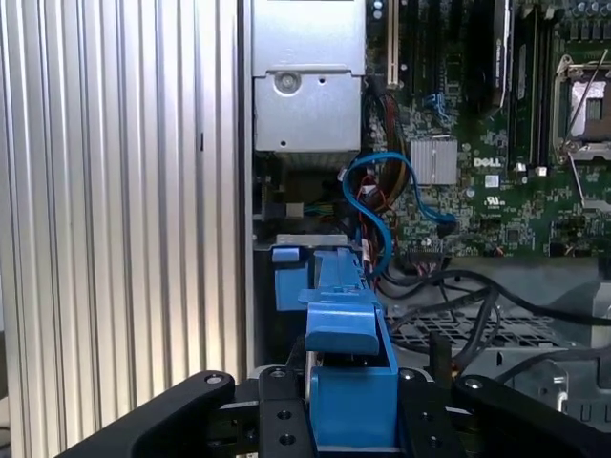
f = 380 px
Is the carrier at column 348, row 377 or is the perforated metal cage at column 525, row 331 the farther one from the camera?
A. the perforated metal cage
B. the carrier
A
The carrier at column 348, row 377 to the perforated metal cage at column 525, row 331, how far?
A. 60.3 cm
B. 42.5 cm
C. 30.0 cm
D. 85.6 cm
C
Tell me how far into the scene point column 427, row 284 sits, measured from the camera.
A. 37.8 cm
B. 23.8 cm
A
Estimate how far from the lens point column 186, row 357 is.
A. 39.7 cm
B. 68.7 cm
A
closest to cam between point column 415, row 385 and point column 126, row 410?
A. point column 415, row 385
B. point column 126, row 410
A
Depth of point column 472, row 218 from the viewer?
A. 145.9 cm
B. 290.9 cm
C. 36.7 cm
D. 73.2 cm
C
